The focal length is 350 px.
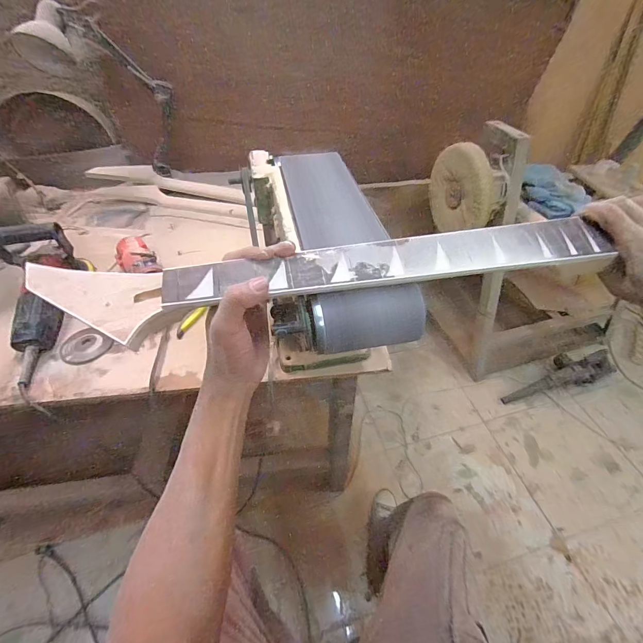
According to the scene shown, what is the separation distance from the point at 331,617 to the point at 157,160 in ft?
4.484

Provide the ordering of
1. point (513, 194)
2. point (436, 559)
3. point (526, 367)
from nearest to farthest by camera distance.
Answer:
point (436, 559) → point (513, 194) → point (526, 367)

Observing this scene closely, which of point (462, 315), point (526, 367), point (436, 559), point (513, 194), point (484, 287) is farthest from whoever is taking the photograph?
point (462, 315)

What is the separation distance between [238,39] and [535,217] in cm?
102.3

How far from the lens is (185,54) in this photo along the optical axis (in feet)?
3.060

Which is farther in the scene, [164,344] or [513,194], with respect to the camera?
[513,194]

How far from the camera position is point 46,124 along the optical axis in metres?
0.995

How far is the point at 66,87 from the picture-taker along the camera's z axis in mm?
1041

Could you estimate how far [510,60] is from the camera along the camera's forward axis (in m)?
1.032

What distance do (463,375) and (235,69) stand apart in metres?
1.302

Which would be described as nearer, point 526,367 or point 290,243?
point 290,243

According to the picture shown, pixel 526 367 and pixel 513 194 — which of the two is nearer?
pixel 513 194

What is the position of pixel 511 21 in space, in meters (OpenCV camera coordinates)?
(0.533, -0.840, 0.969)

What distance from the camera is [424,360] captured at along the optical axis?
1418 millimetres

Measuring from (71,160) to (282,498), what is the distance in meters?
1.215

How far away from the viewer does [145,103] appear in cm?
94.8

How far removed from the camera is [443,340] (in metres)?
1.453

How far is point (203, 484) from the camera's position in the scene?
1.008 ft

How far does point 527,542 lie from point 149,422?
109.6 cm

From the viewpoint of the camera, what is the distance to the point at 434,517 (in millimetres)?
614

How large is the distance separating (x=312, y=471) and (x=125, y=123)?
118.8cm

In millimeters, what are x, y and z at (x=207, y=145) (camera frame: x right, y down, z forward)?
(-353, -544, 1071)

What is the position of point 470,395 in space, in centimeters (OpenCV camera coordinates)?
(57.5, 28.8, 133.9)
